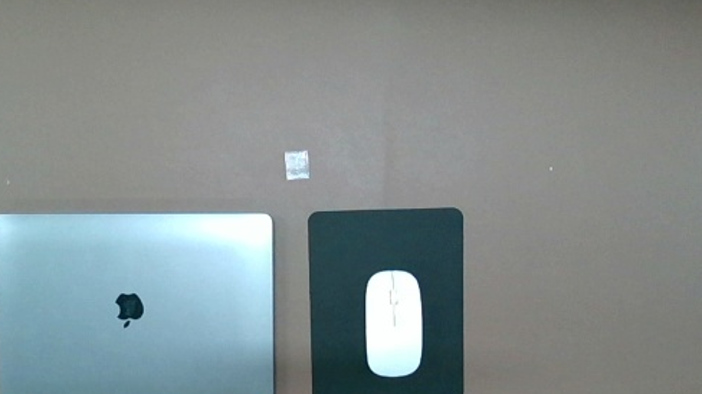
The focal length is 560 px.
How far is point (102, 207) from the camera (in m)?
0.60
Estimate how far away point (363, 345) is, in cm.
60.0
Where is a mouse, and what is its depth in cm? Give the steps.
Location: (393, 289)
Edge pixels: (394, 271), (394, 377)
Span in the image = 377 − 271 = 106 px
True span ≈ 11.5 cm
Depth = focal length × true span ÷ span in the image = 560 × 11.5 ÷ 106 = 60.8 cm
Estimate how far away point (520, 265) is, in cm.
58.7
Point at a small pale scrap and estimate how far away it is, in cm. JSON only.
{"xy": [297, 160], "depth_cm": 58.6}
